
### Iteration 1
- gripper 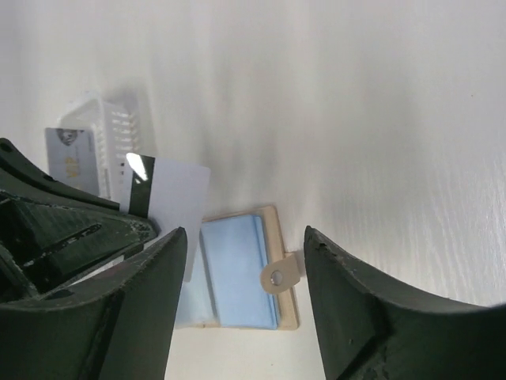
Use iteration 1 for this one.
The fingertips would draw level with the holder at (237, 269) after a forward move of 4.4 centimeters.

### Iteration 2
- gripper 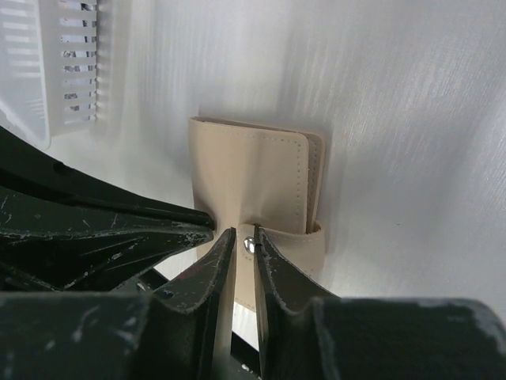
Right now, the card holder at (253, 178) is 2.7 centimeters from the gripper tips.
